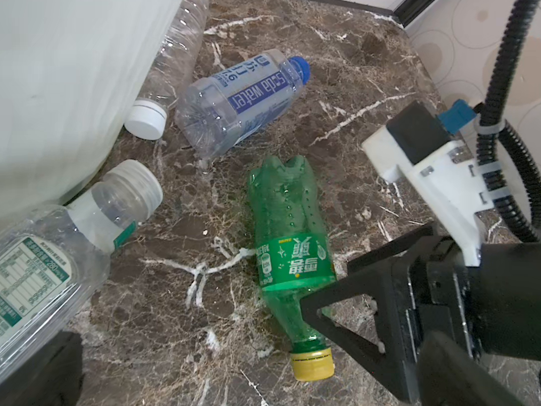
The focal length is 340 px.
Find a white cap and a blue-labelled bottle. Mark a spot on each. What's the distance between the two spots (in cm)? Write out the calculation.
White cap: at (148, 115), depth ~ 27.2 cm
Blue-labelled bottle: at (235, 101), depth ~ 28.5 cm
Gap in the image plane ~ 7.1 cm
Depth gap = 28.5 - 27.2 = 1.3 cm
Straight-line distance = sqrt(gap in the image plane**2 + depth gap**2) = sqrt(7.1**2 + 1.3**2) = 7.2 cm
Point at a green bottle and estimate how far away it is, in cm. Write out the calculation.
Pixel: (295, 269)
Edges: (258, 275), (330, 260)
Span in the image = sqrt((330 - 258)**2 + (275 - 260)**2) = 74 px
Physical span ~ 5.6 cm
Depth = focal length * physical span / span in the image = 340 * 5.6 / 74 = 25.7 cm
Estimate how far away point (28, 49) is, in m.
0.087
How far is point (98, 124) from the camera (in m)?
0.164
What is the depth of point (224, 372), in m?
0.250
